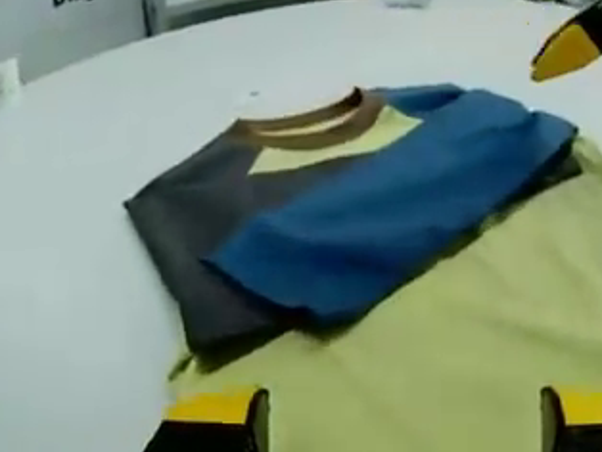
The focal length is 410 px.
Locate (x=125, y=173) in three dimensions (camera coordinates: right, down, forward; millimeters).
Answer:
(-154, -42, 328)

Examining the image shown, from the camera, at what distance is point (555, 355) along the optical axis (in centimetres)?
15.0

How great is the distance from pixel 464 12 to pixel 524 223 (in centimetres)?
82.9

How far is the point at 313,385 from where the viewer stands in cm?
16.1

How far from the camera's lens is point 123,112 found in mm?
451

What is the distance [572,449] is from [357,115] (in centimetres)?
30.4

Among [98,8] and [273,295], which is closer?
[273,295]

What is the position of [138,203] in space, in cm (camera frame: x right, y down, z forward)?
(-11.7, -1.4, 27.4)

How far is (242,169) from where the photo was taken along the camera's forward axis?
291mm

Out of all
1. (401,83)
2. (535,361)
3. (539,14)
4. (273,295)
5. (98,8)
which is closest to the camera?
(535,361)

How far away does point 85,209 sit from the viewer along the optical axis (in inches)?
11.52

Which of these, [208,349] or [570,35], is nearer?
[208,349]

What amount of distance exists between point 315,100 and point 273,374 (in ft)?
0.99

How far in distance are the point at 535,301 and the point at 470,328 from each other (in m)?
0.04

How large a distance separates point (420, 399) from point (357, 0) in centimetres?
108.2

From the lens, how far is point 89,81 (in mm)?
612

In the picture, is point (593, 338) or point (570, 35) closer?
point (593, 338)

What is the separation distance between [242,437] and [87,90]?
0.64m

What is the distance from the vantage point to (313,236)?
22.2 centimetres

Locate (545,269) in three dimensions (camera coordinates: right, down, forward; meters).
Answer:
(0.130, 0.025, 0.191)

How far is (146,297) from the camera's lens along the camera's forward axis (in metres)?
0.21

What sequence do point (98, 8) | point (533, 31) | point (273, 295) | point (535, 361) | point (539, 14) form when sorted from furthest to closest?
point (98, 8), point (539, 14), point (533, 31), point (273, 295), point (535, 361)

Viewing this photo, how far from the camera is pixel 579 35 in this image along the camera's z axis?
20.2 cm
